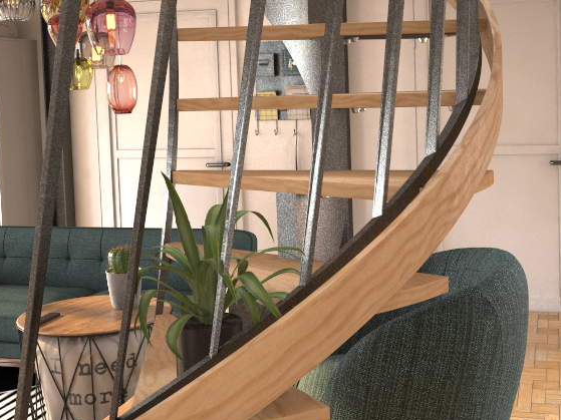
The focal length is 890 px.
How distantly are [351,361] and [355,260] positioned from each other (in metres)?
1.04

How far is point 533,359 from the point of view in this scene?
506 cm

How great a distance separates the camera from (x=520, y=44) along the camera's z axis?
19.1 feet

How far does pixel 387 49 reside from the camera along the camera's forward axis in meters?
2.11

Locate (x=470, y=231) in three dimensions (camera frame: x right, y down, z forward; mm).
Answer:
(1309, 145, 6118)

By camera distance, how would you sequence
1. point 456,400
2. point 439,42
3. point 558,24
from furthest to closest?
1. point 558,24
2. point 456,400
3. point 439,42

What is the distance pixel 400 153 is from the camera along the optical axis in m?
6.19

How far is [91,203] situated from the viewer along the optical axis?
6.98m

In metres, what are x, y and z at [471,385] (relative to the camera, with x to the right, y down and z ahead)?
(0.62, 0.57, 2.92)

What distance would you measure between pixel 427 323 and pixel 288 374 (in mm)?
1049

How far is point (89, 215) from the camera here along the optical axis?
7.00 meters

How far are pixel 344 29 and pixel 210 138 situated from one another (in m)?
3.83

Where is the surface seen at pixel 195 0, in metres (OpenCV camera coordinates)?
(-0.63, -1.54, 6.45)

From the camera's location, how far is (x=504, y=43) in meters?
5.86

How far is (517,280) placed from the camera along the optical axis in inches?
120

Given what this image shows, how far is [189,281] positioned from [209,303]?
74 millimetres

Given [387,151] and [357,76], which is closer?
[387,151]

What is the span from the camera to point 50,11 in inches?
158

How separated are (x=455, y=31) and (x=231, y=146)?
3.83 metres

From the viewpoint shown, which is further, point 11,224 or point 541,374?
point 11,224

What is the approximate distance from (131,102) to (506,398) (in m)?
2.17

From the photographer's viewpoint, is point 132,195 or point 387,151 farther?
point 132,195

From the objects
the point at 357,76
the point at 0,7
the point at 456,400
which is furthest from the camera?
the point at 357,76
